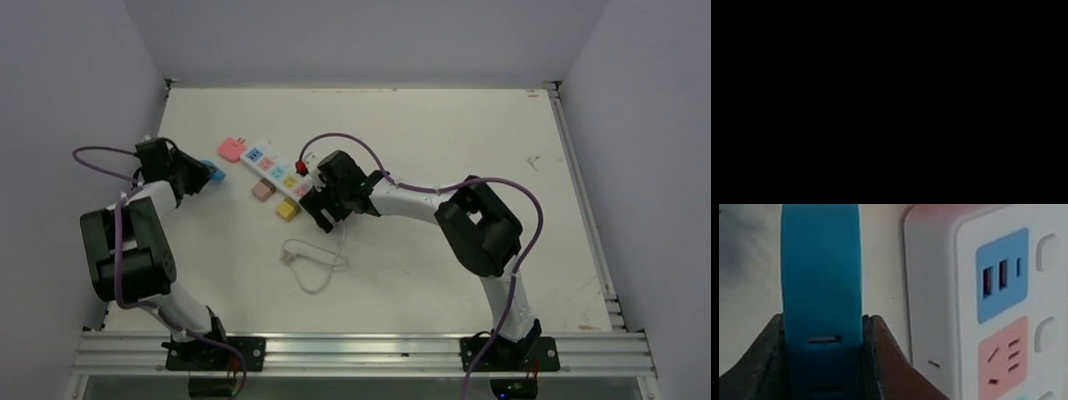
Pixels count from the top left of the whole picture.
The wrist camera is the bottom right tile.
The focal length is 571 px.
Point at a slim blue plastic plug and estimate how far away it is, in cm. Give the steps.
Pixel: (821, 258)
Edges: (784, 305), (861, 304)
Span in the image = √((861 − 784)² + (305 − 304)²) = 77 px
Real span ≈ 1.6 cm
Distance from the camera = focal length × real span ÷ span in the image = 571 × 1.6 ÷ 77 = 11.9 cm
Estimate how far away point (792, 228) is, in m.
0.112
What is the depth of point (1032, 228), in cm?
24.5
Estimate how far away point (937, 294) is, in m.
0.231
